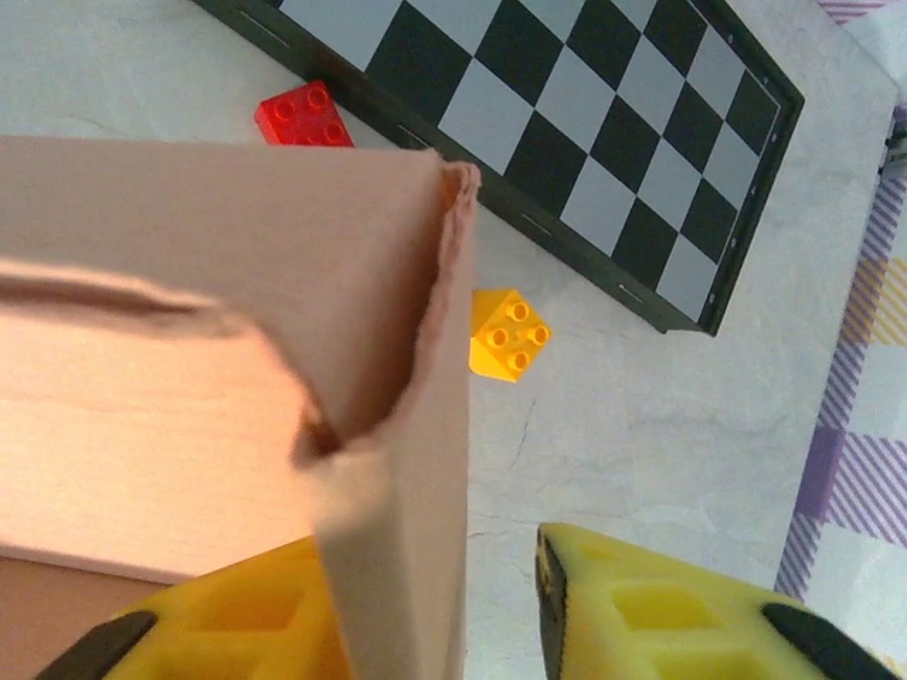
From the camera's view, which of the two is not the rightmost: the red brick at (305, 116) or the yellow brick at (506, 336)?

the red brick

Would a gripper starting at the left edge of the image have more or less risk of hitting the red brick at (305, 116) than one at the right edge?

more

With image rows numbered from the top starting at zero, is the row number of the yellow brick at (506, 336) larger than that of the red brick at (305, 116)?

yes

